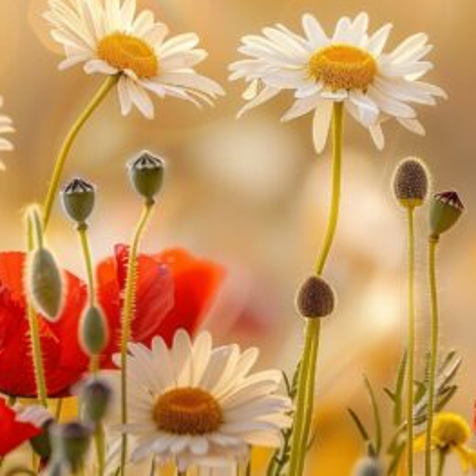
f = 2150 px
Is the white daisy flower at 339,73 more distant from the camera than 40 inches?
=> No.
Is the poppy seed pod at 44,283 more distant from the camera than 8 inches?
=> Yes.
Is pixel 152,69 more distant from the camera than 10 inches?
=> Yes.
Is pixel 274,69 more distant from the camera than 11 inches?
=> Yes.
